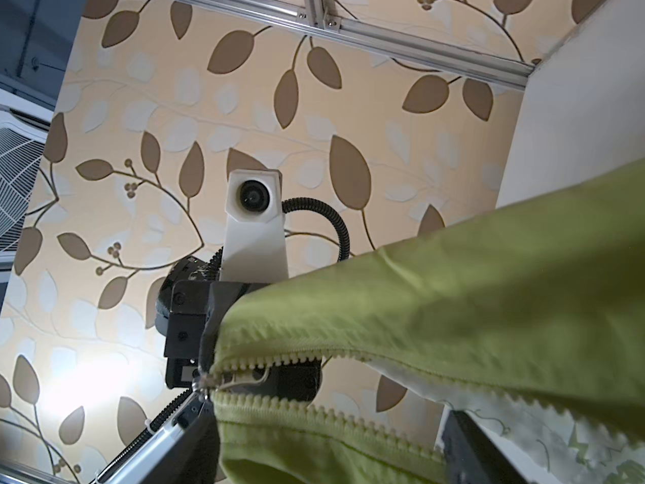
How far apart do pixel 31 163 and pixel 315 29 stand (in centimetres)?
201.1

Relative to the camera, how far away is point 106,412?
2.453ft

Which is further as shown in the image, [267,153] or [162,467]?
[267,153]

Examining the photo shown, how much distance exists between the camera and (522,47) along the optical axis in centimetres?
58.5

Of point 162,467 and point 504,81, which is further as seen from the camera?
point 504,81

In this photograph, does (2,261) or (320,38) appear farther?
(2,261)

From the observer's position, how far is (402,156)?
2.255 feet

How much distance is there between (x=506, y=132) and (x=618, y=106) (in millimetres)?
343

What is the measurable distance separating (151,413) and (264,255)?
0.663 metres

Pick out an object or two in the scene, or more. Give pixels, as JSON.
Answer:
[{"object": "zipper slider", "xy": [203, 385]}]

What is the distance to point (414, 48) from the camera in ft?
2.167

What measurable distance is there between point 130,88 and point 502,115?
0.784 m

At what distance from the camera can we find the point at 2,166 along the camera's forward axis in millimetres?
1795

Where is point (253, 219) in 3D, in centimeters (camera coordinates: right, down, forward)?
(-5.1, -1.6, 25.5)

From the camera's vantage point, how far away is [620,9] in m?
0.377

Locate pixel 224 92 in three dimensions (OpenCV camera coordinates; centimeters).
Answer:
(-20.6, -29.9, 72.4)

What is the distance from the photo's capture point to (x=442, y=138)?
68.0cm

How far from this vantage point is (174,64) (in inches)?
28.97
